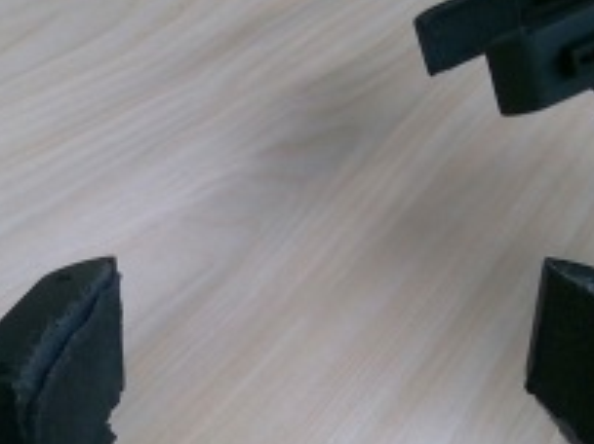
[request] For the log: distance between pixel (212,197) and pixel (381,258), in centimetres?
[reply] 8.5 cm
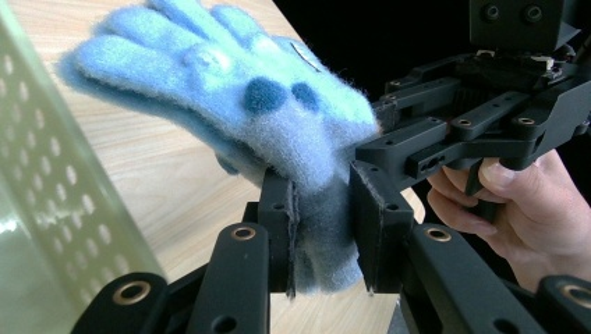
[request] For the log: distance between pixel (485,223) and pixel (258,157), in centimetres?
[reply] 18.7 cm
